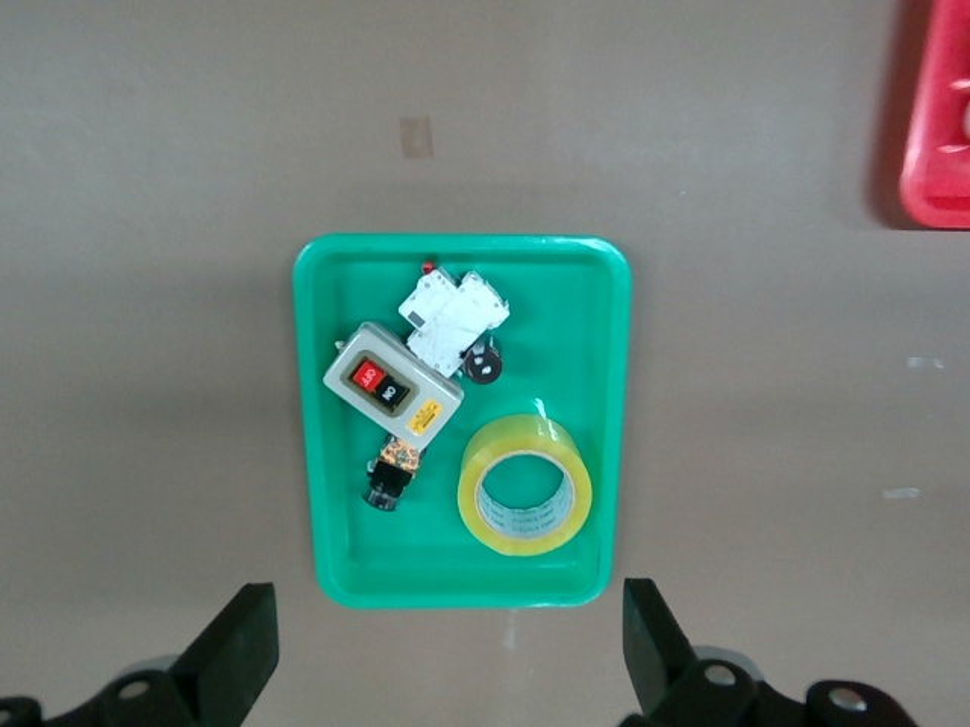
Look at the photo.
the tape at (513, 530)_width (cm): 10.7
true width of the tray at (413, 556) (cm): 26.3
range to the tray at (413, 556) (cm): 55.0
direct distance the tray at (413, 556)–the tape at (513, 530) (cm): 11.0
